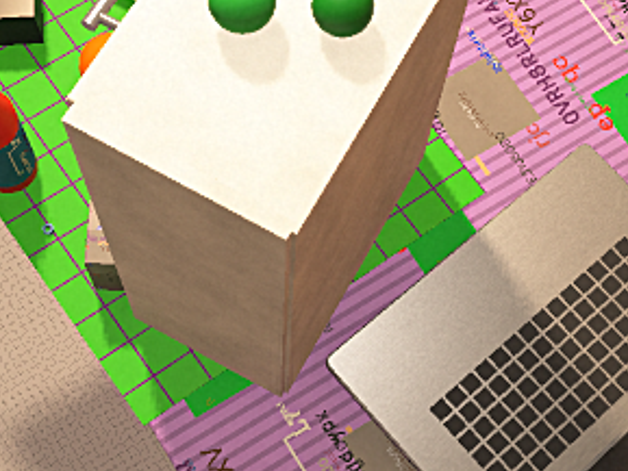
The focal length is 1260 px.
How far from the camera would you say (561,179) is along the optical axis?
1241 millimetres

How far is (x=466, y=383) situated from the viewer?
3.828ft

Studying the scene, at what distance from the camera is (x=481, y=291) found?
119.8 cm

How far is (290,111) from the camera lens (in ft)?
2.57

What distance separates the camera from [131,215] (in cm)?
88.6

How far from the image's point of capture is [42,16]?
1.29m

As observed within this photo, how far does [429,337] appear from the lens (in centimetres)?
118.2

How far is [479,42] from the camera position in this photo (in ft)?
4.27

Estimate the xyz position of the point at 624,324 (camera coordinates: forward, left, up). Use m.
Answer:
(1.191, -0.298, -0.086)

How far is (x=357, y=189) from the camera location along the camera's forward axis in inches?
35.98
